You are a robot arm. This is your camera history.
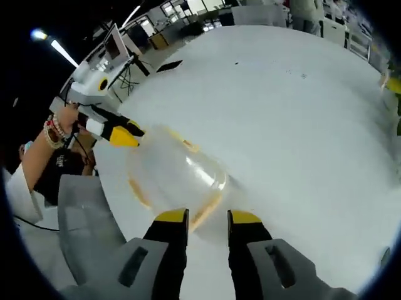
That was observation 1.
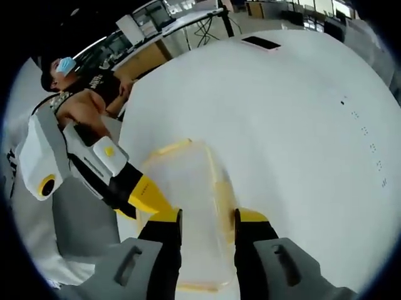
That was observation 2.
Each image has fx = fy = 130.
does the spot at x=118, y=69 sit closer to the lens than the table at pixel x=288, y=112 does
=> no
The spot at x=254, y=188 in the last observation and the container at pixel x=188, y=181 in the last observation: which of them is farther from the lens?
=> The container at pixel x=188, y=181 in the last observation sits farther back.
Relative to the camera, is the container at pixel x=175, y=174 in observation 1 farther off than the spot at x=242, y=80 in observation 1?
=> no
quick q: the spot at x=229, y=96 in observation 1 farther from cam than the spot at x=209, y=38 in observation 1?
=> no
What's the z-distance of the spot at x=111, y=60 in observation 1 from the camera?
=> Roughly 57 cm.
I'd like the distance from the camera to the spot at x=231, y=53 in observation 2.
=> 34 cm.
